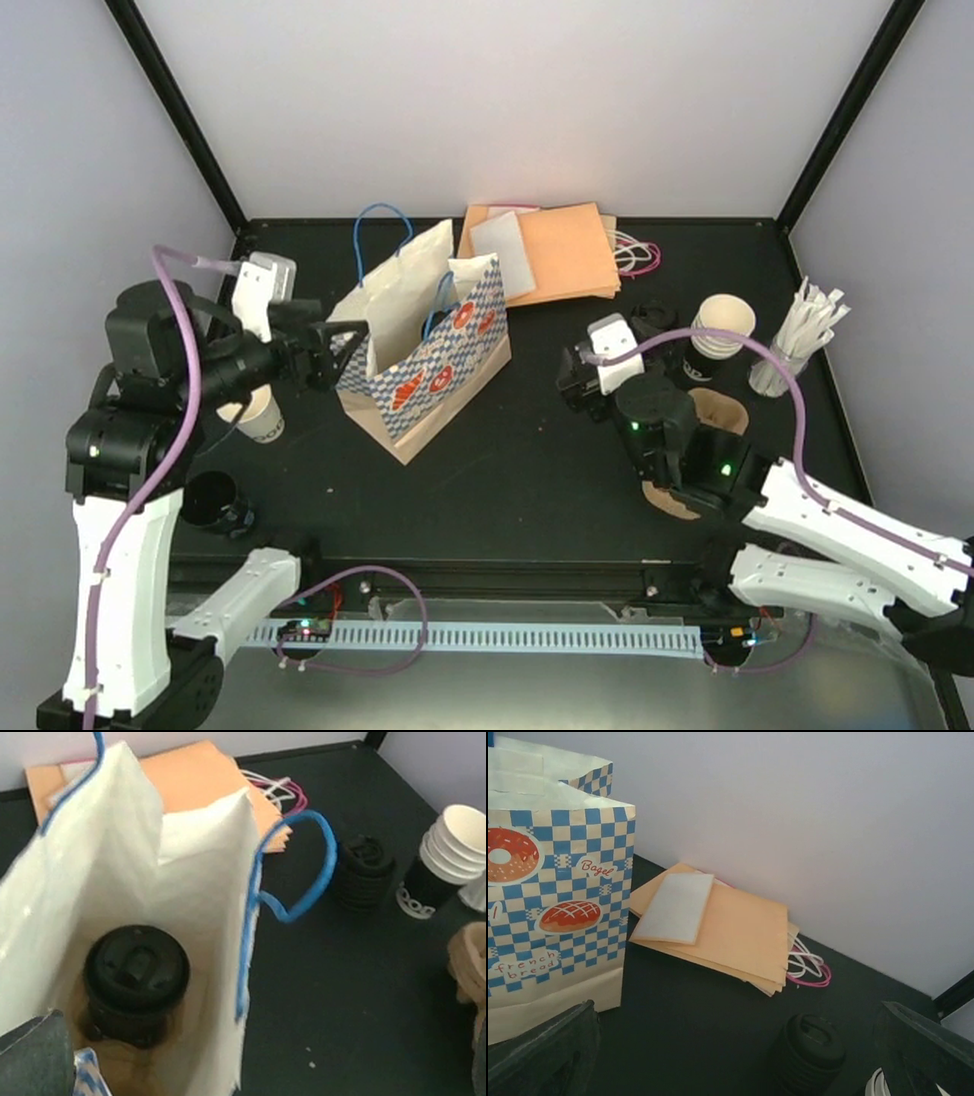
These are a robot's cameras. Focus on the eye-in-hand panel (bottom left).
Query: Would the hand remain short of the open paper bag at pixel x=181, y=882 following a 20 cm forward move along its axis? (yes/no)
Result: Yes
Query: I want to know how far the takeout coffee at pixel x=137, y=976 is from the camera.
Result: 41.4 cm
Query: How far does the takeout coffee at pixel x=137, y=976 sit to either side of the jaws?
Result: Left 11.4 cm
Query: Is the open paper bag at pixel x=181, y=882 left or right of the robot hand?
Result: Left
